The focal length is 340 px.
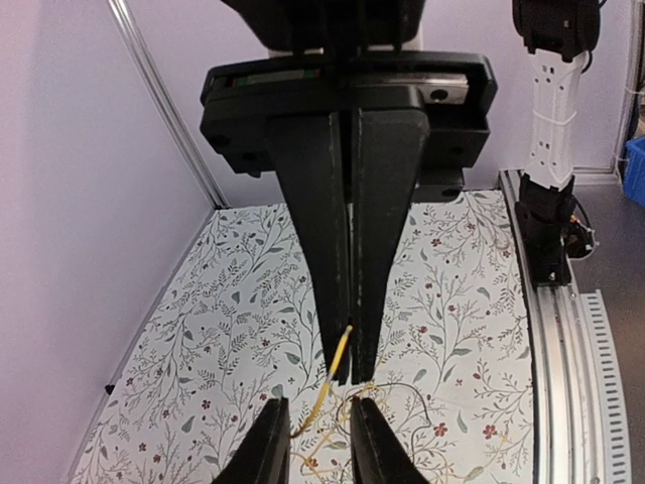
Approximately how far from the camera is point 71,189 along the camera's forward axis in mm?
524

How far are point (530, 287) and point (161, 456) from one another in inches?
24.98

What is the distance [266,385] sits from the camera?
483 mm

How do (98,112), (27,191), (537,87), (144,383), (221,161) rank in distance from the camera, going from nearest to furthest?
(537,87)
(27,191)
(144,383)
(98,112)
(221,161)

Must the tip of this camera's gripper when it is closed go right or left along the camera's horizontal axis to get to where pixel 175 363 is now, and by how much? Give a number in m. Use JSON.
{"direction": "left", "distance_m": 0.259}

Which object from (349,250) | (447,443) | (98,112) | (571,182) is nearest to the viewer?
(349,250)

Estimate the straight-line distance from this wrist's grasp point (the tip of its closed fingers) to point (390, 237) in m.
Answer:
0.06

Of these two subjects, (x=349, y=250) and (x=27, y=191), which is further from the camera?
(x=27, y=191)

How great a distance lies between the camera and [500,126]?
61.2cm

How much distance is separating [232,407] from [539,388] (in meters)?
0.44

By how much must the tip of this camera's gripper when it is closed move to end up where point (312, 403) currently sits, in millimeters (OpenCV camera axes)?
(-9, 180, 348)

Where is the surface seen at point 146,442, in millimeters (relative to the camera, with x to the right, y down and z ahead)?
(-284, 336, 447)

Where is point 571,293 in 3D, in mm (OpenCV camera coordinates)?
(386, 86, 424)

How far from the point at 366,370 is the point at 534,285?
1.587 feet

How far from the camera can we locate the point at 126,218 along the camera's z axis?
654mm

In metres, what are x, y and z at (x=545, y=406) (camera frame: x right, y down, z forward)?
(0.287, 0.214, 0.334)

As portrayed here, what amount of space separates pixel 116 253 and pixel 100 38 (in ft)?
1.53

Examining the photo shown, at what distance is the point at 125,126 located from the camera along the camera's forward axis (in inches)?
25.37

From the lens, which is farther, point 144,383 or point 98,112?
point 98,112

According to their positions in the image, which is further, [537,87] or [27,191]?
[27,191]

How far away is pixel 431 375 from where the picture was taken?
42.3 centimetres

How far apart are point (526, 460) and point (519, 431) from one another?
0.131ft

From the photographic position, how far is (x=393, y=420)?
0.39 meters

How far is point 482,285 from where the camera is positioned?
1.632 ft

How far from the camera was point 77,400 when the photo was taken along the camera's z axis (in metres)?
0.49

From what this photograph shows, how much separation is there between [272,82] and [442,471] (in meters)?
0.43

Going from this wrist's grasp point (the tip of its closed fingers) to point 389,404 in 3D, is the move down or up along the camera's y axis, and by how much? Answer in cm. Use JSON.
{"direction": "down", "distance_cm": 16.9}
